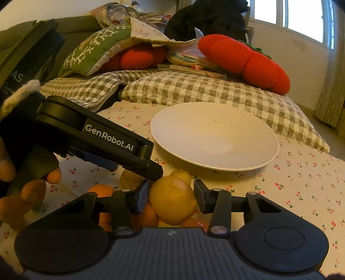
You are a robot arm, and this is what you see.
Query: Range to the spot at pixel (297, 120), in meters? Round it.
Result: 0.30 meters
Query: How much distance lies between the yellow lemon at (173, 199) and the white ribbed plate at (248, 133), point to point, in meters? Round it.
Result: 0.21 meters
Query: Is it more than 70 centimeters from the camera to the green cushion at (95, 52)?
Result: no
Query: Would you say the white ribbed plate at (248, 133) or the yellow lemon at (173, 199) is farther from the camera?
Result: the white ribbed plate
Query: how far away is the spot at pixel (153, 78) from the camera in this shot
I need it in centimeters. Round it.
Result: 43 centimeters
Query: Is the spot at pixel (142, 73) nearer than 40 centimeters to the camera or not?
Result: no
